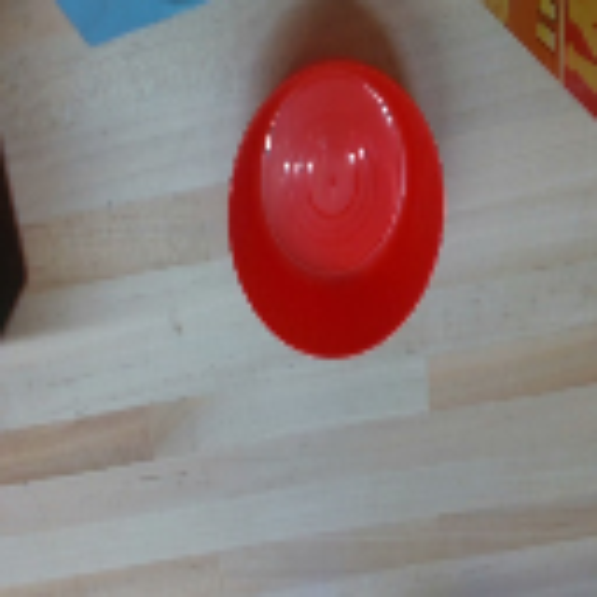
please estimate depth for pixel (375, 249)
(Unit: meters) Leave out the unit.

0.361

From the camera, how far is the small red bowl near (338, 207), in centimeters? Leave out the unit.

35.3

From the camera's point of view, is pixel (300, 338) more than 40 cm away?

nope

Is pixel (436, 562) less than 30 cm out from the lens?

nope

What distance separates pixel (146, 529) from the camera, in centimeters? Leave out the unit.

44.7

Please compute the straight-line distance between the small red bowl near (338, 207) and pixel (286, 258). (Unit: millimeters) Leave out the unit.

40

